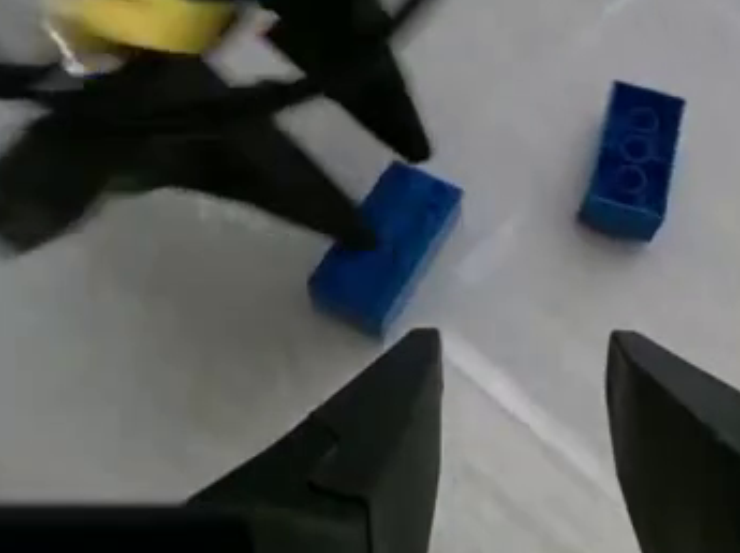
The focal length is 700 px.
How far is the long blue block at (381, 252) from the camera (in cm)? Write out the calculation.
Actual size ≈ 6.6 cm
Endpoints: (342, 317), (428, 176)
Size in the image = √((428 - 342)² + (317 - 176)²) = 165 px
Depth = focal length · actual size / size in the image = 700 · 6.6 / 165 = 28.0 cm
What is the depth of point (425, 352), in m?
0.097
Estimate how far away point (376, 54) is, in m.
0.248
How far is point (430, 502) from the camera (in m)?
0.091
